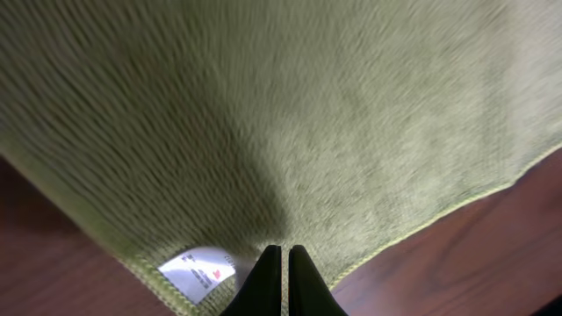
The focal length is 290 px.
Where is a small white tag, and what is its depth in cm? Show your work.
Position in the image: (196, 271)
Endpoints: (176, 286), (222, 249)
Span in the image = √((222 - 176)² + (286 - 249)²) = 59 px
True span ≈ 2.2 cm
Depth = focal length × true span / span in the image = 290 × 2.2 / 59 = 10.8 cm
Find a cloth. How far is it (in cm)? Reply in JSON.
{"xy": [234, 125], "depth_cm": 8.4}
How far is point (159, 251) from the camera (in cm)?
9.4
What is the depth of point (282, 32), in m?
0.076
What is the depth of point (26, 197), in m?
0.074
